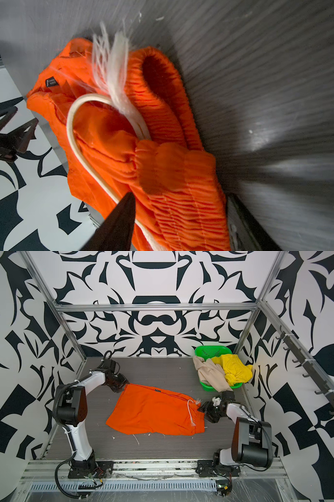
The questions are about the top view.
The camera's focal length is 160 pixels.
### Euclidean distance, fingertips → the gathered elastic waistband at <184, 175>?
2 centimetres.

